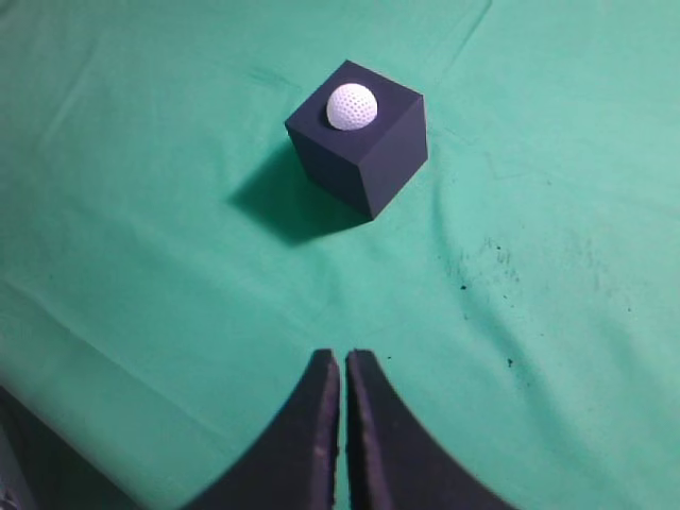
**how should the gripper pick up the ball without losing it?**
Close gently and evenly around its sides from above, since it's round and could roll away if nudged.

**Need to know if pixel [532, 149] is further from the camera than the cube at [367, 154]. True or false?**
True

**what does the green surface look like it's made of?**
Fabric, like a cloth sheet

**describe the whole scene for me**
A dark block sits on a green, slightly wrinkled surface with a white dimpled ball resting on top of it. Dark gripper fingers come in from the bottom edge, and there are a few small dark specks on the right side of the surface. Nothing is being held right now.

